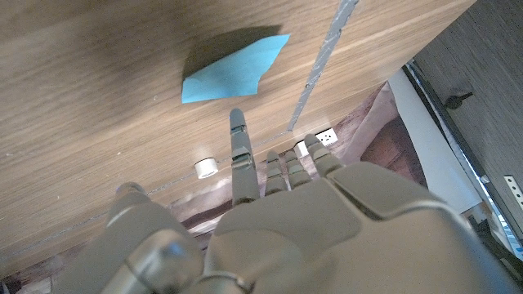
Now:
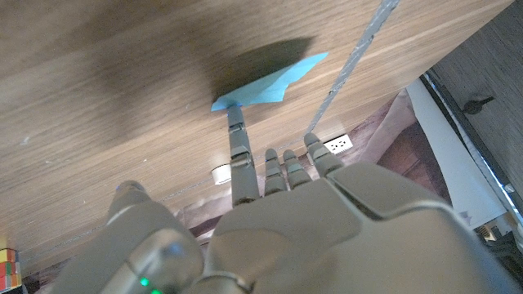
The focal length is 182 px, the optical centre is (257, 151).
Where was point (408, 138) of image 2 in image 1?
[390, 132]
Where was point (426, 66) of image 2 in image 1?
[402, 61]
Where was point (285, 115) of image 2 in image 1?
[263, 108]
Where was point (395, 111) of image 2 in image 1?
[378, 105]
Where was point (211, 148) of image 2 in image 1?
[189, 141]
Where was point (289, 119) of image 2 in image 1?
[268, 112]
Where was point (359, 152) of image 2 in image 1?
[344, 145]
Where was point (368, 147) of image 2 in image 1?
[353, 141]
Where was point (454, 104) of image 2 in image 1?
[437, 98]
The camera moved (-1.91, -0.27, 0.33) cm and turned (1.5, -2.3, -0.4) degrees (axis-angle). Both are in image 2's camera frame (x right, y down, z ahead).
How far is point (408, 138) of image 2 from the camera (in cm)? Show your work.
Same point in image 1: (390, 132)
Lens distortion: small
With the camera's turn undone = (390, 132) rotated by (-1.5, 2.3, 0.4) degrees = (401, 137)
Parallax in x = 401 - 408 = -7 px, too small to triangulate
Depth by eye ≈ 60.4 cm
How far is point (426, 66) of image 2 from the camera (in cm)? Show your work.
Same point in image 1: (402, 61)
Lens distortion: small, but non-square pixels can throw off triangulation
Depth by eye ≈ 30.0 cm
